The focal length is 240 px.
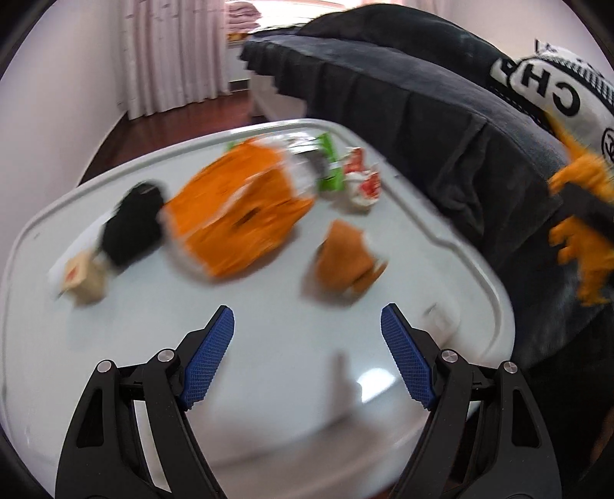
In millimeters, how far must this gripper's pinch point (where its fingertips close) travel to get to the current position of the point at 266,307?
51

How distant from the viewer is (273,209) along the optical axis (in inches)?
6.87

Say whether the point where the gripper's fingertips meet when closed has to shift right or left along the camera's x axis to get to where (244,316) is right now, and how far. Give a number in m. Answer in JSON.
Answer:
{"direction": "left", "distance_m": 0.047}

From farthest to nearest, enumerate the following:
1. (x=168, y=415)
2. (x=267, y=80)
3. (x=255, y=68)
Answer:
(x=267, y=80)
(x=255, y=68)
(x=168, y=415)

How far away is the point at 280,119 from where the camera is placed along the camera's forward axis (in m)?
0.831

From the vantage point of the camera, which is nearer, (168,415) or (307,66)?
(168,415)

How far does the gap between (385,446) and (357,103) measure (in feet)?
1.435

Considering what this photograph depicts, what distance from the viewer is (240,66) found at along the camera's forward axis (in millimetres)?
1426

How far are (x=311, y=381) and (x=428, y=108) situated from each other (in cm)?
30.4

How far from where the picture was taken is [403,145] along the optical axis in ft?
0.917

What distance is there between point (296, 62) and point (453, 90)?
0.438 m

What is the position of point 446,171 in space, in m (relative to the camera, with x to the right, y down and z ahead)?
(0.149, -0.085, 0.215)

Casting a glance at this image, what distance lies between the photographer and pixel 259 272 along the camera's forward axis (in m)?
0.188

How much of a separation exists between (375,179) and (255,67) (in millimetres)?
863

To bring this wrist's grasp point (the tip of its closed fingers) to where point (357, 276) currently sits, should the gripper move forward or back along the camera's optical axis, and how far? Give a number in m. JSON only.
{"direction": "forward", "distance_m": 0.027}

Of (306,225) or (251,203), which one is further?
(306,225)

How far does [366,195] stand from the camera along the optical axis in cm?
22.6

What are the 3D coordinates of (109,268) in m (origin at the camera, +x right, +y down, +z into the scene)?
(-0.198, 0.019, 0.172)

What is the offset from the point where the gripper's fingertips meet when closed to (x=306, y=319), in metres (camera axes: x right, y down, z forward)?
(-0.002, 0.016, 0.036)

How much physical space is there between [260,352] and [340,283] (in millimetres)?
73

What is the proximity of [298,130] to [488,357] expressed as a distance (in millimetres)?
389

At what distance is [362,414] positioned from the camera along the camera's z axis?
125 mm

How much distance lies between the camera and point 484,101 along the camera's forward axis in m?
0.173

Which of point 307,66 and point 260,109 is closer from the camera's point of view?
point 307,66

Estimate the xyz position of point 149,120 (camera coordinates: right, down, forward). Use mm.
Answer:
(-1208, -981, 1284)

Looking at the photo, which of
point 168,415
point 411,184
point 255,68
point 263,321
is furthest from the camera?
point 255,68

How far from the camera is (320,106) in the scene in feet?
1.425
